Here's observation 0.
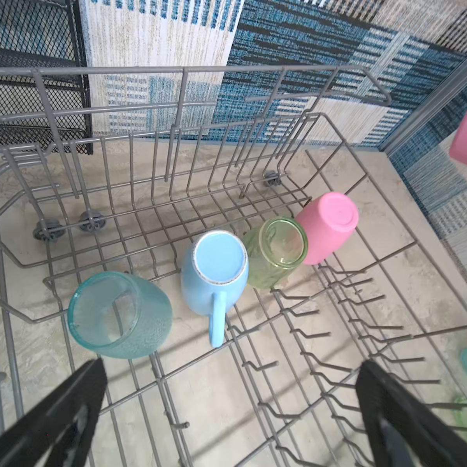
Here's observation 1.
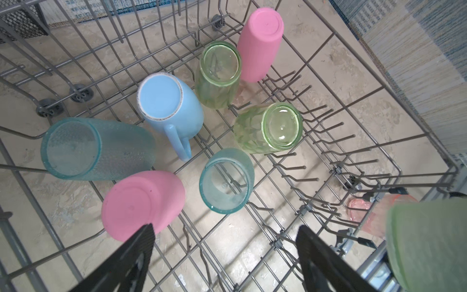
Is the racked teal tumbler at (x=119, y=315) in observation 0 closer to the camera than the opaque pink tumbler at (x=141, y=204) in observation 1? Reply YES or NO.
NO

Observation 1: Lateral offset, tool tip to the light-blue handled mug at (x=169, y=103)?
left: 6.4 cm

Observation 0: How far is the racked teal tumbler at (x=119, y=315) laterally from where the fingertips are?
left: 8.5 cm

